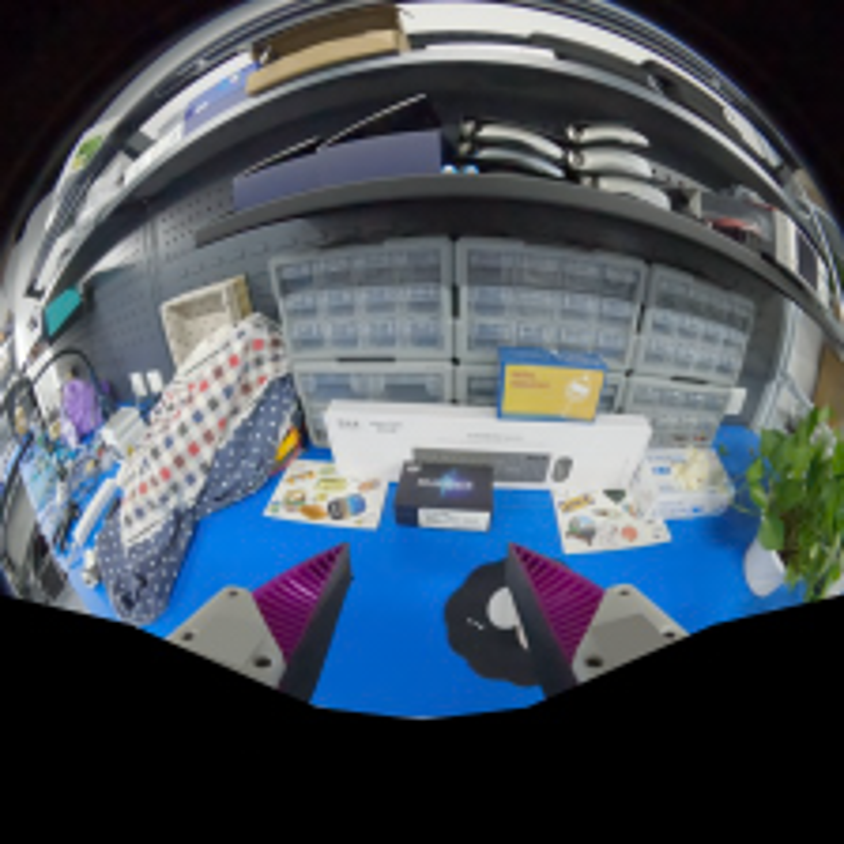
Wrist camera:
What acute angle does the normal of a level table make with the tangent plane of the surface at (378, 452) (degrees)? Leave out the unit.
0
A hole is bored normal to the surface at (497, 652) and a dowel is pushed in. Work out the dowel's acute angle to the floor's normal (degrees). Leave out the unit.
0
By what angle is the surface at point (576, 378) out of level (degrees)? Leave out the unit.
89
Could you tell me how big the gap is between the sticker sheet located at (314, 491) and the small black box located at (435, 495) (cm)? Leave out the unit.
3.8
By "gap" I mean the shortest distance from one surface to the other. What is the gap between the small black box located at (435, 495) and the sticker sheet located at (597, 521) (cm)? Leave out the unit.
11.7
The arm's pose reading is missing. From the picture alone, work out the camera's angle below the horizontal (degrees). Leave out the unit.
35
